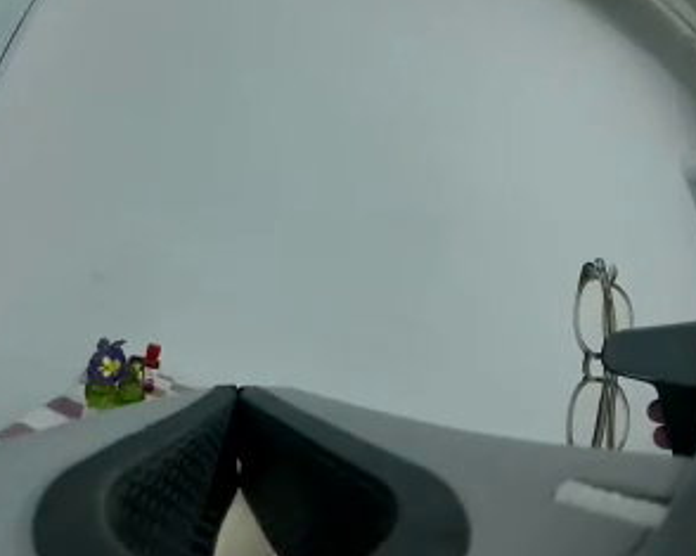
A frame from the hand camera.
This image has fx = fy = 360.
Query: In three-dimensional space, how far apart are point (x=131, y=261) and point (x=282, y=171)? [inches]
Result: They're about 18.4 in apart.
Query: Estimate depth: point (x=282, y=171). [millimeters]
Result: Depth: 914 mm.
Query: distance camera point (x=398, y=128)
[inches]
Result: 40.3 in or so.
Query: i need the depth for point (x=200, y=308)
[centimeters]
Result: 84.7 cm.
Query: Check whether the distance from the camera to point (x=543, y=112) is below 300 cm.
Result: yep
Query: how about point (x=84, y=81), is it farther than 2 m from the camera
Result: nope
